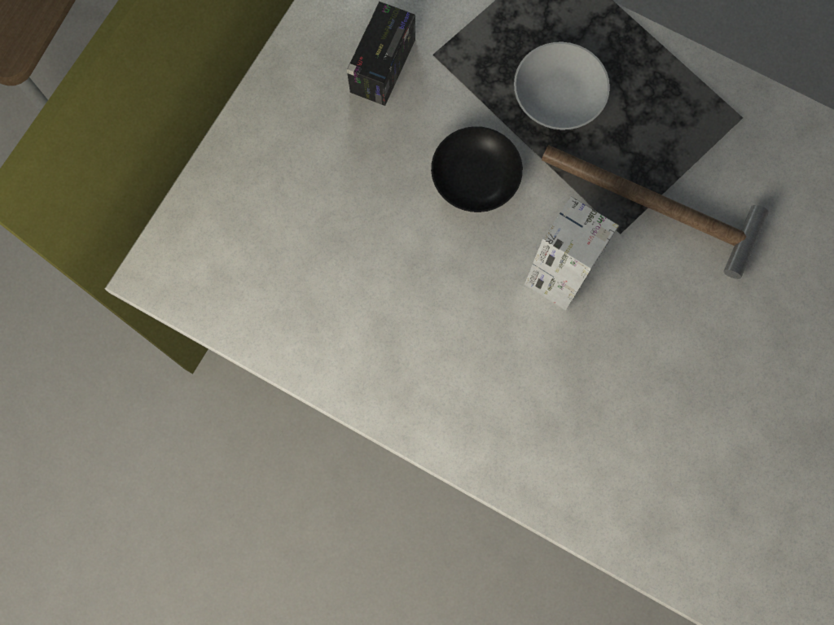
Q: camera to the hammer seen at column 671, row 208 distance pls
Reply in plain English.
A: That's 1.46 m.
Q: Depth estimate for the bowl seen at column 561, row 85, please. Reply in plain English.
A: 1.53 m.
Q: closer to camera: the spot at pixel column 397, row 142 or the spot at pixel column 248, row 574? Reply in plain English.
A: The spot at pixel column 397, row 142 is nearer.
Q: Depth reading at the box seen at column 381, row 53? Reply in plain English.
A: The depth is 1.46 m.
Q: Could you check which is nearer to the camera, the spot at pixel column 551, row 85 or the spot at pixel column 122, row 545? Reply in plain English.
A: The spot at pixel column 551, row 85 is the nearer one.
